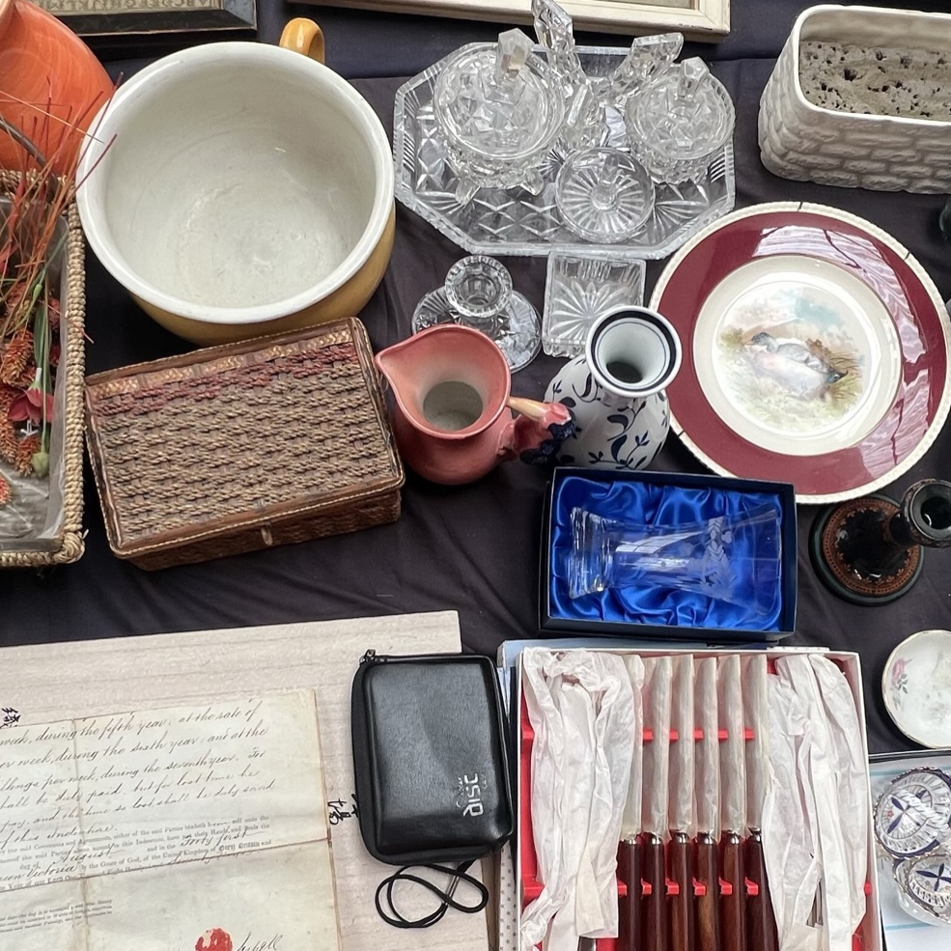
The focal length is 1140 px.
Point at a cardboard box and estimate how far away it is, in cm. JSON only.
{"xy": [525, 838], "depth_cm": 79.1}
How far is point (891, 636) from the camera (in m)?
0.90
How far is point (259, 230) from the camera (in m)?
0.94
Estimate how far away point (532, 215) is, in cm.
95.1
